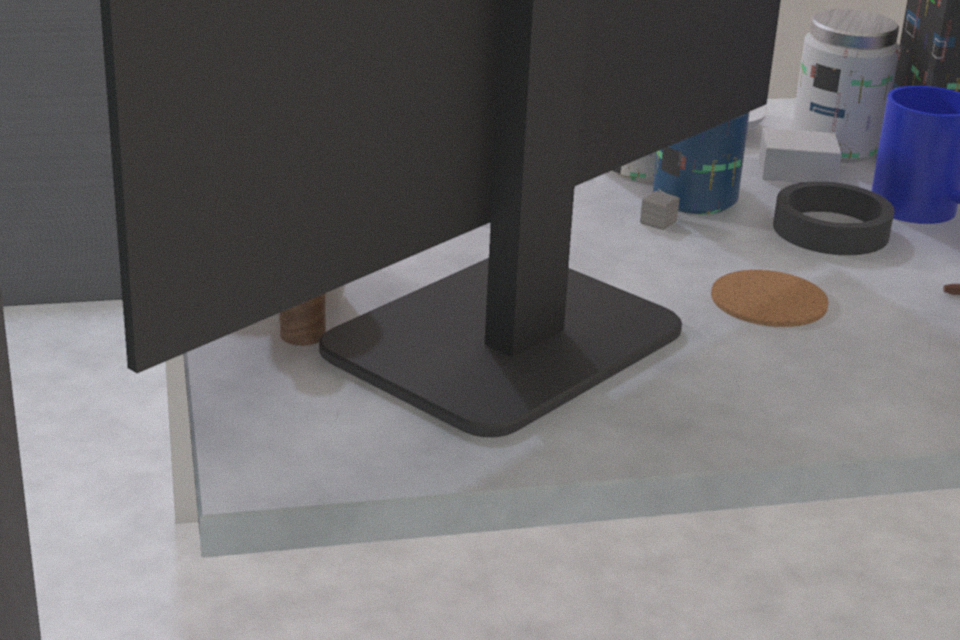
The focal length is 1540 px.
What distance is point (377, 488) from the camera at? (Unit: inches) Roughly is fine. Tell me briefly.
Around 36in.

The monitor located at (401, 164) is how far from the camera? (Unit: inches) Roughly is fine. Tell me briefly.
Close to 36in.

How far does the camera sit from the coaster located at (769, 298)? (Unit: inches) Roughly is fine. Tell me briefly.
Its depth is about 45in.

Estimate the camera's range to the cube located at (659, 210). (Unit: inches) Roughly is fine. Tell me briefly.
That's 49in.

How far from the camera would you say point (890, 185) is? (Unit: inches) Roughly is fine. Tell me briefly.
It's 50in away.

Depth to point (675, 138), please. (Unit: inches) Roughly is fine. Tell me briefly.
It's about 45in away.

